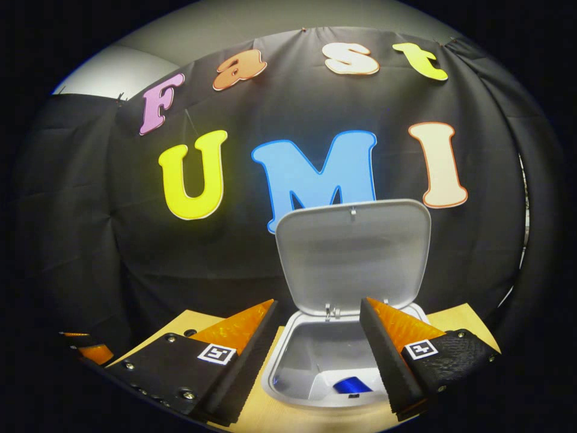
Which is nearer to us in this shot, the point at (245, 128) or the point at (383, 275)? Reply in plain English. The nearer one is the point at (383, 275).
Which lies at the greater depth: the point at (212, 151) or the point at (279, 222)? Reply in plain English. The point at (212, 151) is deeper.
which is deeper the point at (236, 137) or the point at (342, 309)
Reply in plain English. That would be the point at (236, 137).
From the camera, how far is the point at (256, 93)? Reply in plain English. Its depth is about 51.9 cm.
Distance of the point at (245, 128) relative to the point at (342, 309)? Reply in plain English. Approximately 59.3 cm.
